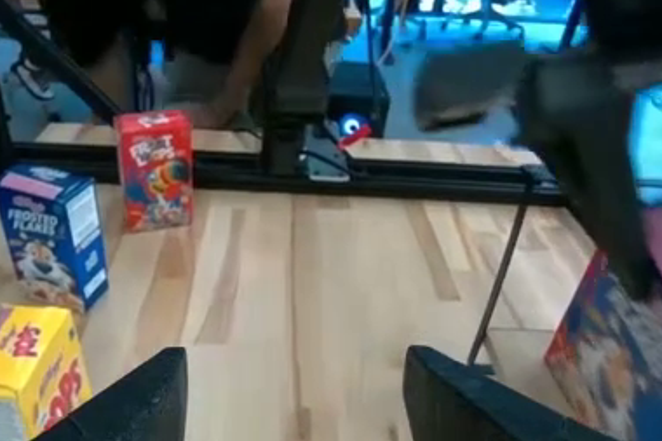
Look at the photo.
Can the hand, opened 6 in, get around the red box @ (152, 133)? Return JSON. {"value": true}
Say the depth of the blue box @ (44, 197). (in inches) A rough figure will do. Return JSON. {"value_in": 18}
wondering how long the red box @ (152, 133) is
(in inches) A rough figure will do. Return JSON. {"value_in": 5}
